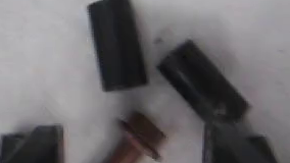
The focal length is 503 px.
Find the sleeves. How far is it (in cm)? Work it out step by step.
Pixel: (115, 45)
Opposite edges: (95, 48), (140, 39)
Span in the image = sqrt((140 - 95)**2 + (48 - 39)**2) = 46 px
Physical span ~ 2.0 cm
Distance from the camera = focal length * physical span / span in the image = 503 * 2.0 / 46 = 21.9 cm
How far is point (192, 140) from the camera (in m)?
0.213
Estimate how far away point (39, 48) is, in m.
0.211
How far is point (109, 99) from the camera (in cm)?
21.1
